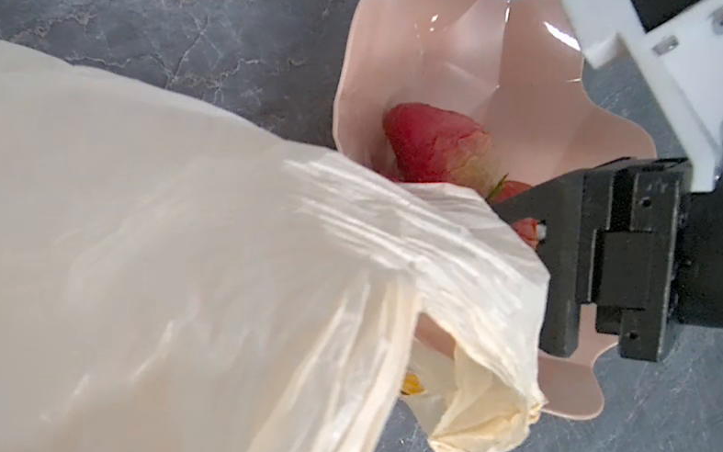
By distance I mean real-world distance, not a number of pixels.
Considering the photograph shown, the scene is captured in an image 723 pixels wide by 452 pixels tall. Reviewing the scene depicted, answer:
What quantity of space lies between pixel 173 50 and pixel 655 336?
0.830ft

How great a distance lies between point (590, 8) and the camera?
298 mm

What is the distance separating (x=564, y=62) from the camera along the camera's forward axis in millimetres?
471

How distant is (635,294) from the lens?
0.908 ft

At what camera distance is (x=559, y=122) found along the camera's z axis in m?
0.481

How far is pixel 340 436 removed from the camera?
0.096 metres

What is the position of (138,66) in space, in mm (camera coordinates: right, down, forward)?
(-117, -80, 321)

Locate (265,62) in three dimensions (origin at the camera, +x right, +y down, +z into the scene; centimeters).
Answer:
(-5.9, -8.9, 38.0)

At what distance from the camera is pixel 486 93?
18.41 inches

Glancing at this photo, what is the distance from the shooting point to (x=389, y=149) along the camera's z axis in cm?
39.9

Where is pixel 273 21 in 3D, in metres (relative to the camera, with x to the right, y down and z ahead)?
(-0.056, -0.113, 0.392)

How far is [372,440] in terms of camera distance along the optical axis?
0.328 feet

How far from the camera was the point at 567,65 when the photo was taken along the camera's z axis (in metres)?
0.472
